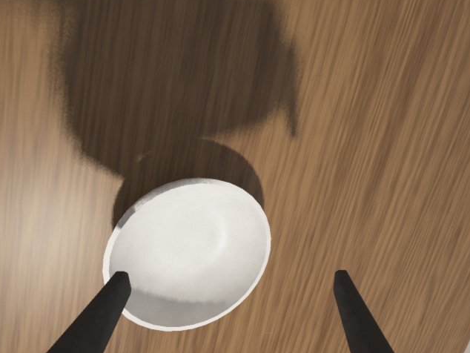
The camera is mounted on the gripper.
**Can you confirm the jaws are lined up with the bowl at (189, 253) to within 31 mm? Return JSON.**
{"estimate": false}

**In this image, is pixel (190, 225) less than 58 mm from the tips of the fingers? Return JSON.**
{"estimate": false}

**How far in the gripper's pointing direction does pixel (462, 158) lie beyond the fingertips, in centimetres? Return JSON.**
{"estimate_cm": 20.9}

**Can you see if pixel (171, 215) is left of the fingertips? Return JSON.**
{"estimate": true}

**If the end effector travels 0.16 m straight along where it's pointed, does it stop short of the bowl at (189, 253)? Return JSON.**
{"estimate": false}

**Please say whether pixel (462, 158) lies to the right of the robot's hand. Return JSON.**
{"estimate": true}

